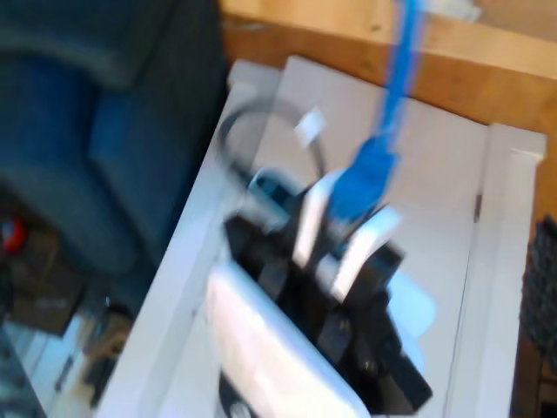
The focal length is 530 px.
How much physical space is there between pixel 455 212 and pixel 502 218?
0.520 ft

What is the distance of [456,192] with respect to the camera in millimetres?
1852

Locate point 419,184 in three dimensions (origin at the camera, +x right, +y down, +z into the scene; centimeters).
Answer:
(46.8, -8.0, 184.3)

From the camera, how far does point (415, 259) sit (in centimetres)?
176.0

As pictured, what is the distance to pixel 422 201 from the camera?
1.825 meters

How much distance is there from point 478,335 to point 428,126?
2.413 ft

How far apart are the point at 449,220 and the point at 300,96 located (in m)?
0.708

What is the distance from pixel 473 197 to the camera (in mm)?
1854

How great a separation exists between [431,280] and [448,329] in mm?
161

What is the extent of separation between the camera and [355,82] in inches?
80.47

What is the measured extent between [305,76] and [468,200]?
2.480ft

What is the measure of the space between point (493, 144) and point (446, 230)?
1.218ft

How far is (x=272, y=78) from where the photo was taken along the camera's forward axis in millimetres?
2061

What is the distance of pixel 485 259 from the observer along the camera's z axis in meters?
1.776

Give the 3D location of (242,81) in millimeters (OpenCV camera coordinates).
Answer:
(-163, -483, 2039)

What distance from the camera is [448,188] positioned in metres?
1.852

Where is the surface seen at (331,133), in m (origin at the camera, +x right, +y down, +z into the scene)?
(0.172, -0.274, 1.975)

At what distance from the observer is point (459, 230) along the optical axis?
5.950ft
